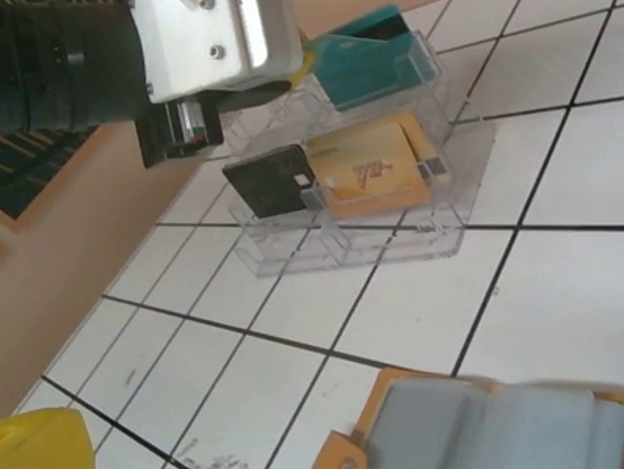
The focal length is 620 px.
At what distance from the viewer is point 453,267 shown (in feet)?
1.20

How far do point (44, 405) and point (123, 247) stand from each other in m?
0.21

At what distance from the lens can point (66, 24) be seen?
27.8 centimetres

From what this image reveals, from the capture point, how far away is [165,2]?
261 mm

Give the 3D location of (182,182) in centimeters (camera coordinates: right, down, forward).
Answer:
(-16.0, -6.5, 79.6)

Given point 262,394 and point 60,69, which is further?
point 262,394

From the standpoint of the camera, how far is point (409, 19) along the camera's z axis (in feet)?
2.12

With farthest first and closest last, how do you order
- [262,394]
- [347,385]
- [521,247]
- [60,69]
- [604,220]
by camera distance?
1. [262,394]
2. [347,385]
3. [521,247]
4. [604,220]
5. [60,69]

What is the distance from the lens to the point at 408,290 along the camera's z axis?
0.38m

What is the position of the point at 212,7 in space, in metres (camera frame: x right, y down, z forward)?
(-0.040, -0.091, 0.250)

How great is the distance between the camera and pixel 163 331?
1.860 ft

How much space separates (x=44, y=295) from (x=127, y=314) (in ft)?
0.47

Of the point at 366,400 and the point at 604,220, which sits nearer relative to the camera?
the point at 604,220

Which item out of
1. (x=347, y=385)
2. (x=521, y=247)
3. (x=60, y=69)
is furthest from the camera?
(x=347, y=385)

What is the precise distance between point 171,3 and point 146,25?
23mm

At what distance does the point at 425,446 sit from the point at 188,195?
52.1 cm

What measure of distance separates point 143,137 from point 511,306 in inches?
8.35

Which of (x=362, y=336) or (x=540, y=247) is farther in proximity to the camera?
(x=362, y=336)

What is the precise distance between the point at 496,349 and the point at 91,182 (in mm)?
582

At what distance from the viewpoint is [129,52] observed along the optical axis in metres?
0.29

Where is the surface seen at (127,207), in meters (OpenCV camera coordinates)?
(-0.221, -0.033, 0.777)

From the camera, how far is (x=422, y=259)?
390 mm

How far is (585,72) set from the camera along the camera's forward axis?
40.0 cm
